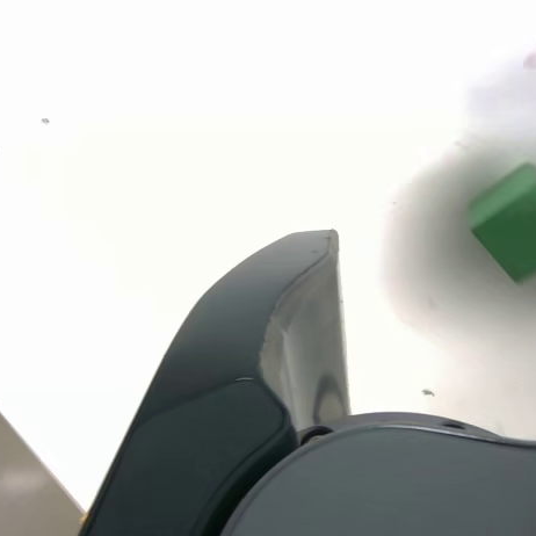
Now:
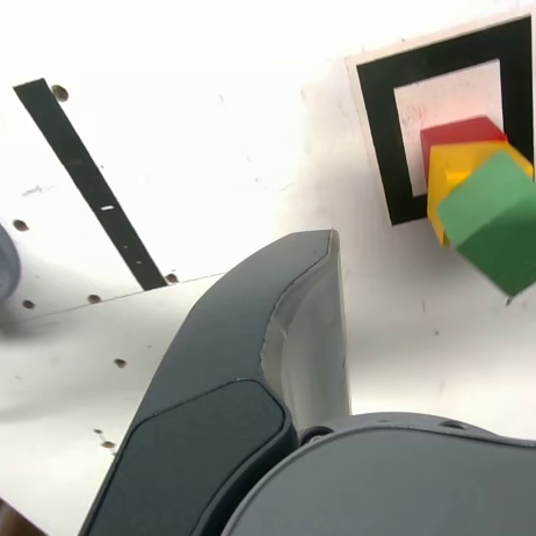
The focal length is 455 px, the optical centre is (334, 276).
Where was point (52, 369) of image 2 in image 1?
out of view
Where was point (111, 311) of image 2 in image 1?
out of view
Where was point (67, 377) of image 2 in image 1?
out of view
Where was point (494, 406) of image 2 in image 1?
out of view
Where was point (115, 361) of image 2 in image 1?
out of view
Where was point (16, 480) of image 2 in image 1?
out of view
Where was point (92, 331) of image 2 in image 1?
out of view
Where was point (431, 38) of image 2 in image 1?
out of view
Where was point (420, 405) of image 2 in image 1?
out of view
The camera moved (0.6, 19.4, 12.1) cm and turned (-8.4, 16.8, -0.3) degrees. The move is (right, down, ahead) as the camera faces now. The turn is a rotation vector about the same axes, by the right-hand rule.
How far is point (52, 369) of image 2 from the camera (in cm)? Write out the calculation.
Same point in image 1: out of view, so can't triangulate
Estimated depth ≈ 37.9 cm
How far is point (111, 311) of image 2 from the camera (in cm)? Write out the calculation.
Same point in image 1: out of view, so can't triangulate
Estimated depth ≈ 34.6 cm
